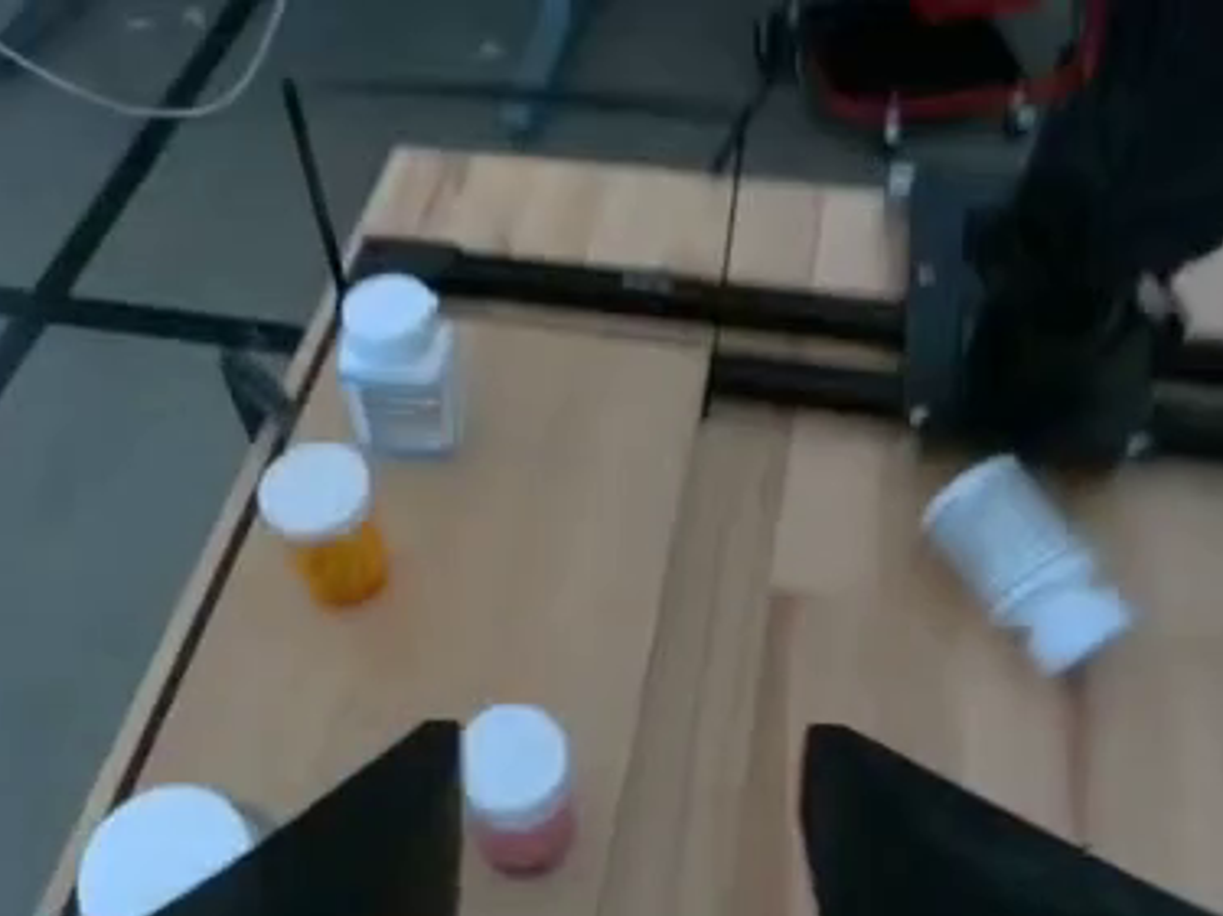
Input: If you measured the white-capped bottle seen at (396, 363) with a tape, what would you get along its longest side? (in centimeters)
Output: 8.4 cm
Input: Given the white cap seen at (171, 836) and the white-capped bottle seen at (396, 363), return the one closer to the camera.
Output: the white cap
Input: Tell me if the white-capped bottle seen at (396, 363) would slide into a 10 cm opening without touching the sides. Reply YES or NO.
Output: YES
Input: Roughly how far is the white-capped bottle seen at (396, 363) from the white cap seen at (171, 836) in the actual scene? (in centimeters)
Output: 24.0 cm
